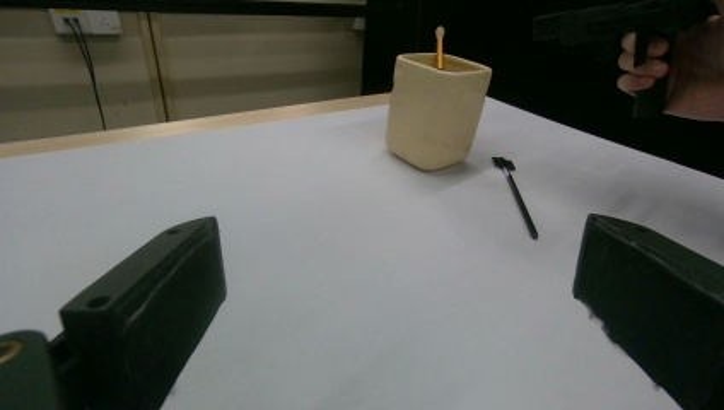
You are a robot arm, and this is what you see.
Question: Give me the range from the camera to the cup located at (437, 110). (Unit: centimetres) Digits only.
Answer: 37.4

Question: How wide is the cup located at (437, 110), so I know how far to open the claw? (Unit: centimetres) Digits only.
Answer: 9.6

